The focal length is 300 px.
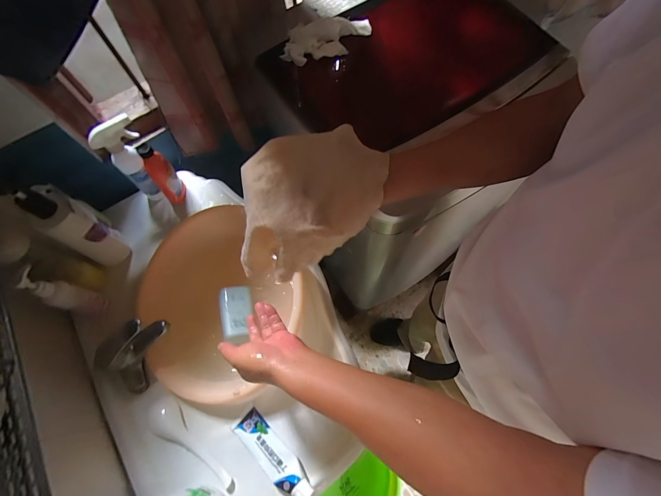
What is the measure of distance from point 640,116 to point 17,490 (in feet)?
1.96

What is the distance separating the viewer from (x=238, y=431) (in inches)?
21.31

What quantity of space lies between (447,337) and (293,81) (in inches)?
21.76

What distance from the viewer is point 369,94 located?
2.259 ft

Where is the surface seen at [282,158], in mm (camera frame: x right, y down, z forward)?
(-59, -111, 369)

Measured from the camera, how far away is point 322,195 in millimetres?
370

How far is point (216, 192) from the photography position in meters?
0.76

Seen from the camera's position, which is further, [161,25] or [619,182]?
[161,25]

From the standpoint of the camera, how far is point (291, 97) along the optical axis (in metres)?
0.63

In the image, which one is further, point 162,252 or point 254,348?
point 162,252

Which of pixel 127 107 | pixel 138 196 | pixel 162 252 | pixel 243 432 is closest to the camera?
pixel 243 432

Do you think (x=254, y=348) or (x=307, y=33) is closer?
(x=254, y=348)

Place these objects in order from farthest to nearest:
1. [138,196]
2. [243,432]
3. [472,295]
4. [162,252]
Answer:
[138,196]
[162,252]
[243,432]
[472,295]

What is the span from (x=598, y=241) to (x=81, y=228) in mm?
761

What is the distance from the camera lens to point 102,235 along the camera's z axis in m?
0.62

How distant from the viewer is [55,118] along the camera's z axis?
1.936ft

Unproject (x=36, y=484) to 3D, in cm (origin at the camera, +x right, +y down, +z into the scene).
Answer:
(-27.9, 22.4, 28.3)

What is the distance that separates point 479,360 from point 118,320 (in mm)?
707

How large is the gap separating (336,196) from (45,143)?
658 mm

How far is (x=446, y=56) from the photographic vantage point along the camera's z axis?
689mm

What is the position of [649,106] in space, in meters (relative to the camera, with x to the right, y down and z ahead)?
(0.204, -0.090, 0.192)

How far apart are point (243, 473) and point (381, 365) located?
840 mm

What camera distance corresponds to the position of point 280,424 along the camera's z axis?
1.782 ft
